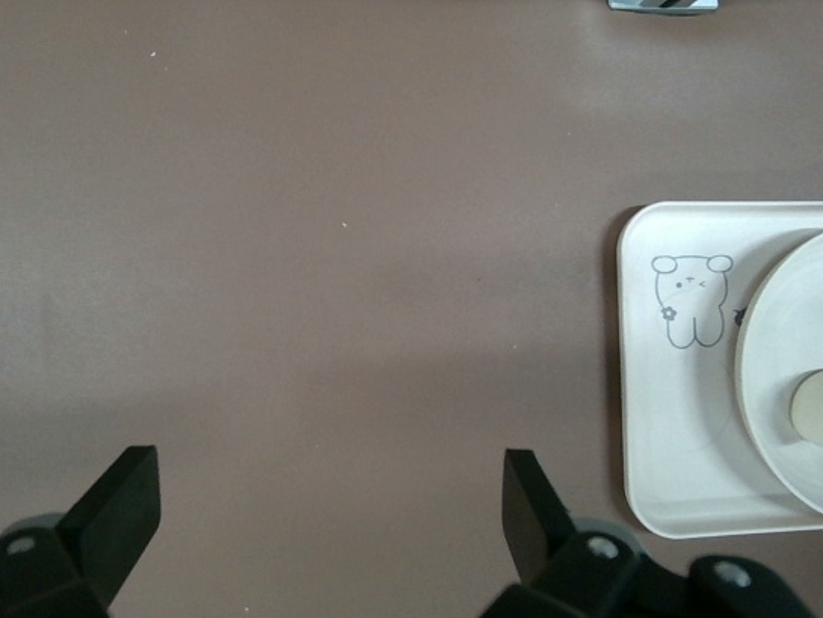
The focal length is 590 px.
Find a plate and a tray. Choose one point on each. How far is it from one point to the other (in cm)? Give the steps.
Plate: pixel (793, 334), depth ≈ 40.2 cm
Tray: pixel (699, 481), depth ≈ 38.9 cm
Difference in the image plane ≈ 12.1 cm
Depth difference = 40.2 − 38.9 = 1.3 cm
Total distance = √(difference in the image plane² + depth difference²) = √(12.1² + 1.3²) = 12.2 cm
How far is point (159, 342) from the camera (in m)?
0.359
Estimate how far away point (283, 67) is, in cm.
37.4
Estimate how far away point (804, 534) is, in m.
0.400
